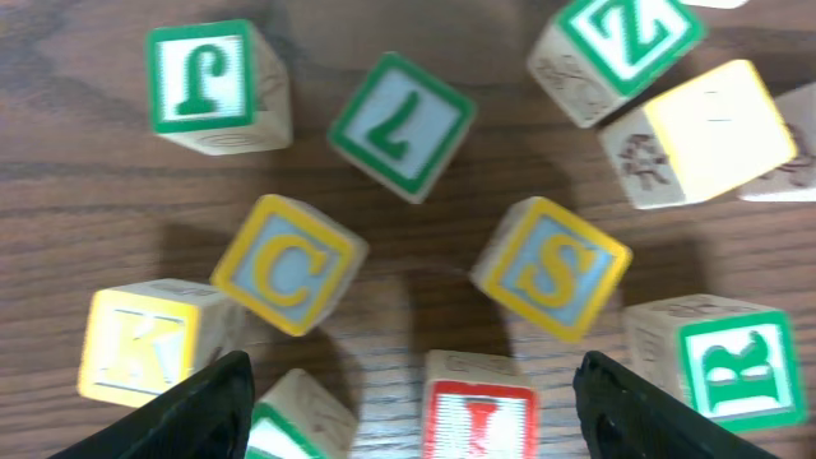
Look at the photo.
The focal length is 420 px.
the cube at pixel (551,265) camera distance: 11.0 cm
the cube at pixel (551,265) left-right relation to gripper: Right
TCP lateral offset to the block at pixel (400,128): Left: 0.2 cm
the block at pixel (400,128) along-axis offset from the jaw tips: 4.2 cm
